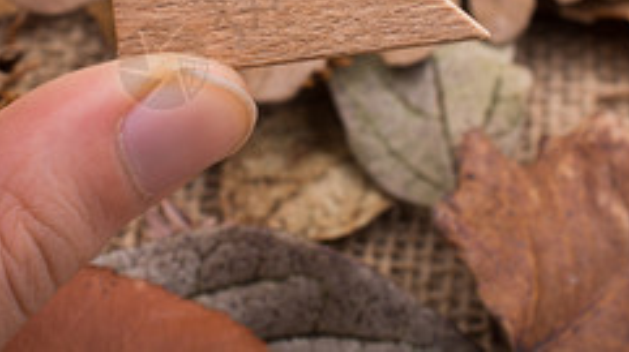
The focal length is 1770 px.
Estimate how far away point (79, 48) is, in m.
0.288
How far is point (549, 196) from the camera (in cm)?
25.9
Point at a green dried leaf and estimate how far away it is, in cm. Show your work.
Position in the image: (429, 113)
Endpoints: (351, 142), (531, 79)
Size in the image = √((531 − 351)² + (142 − 79)²) = 191 px
Actual size ≈ 2.9 cm
Distance from the camera = focal length × actual size / size in the image = 1770 × 2.9 / 191 = 26.9 cm
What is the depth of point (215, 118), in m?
0.209
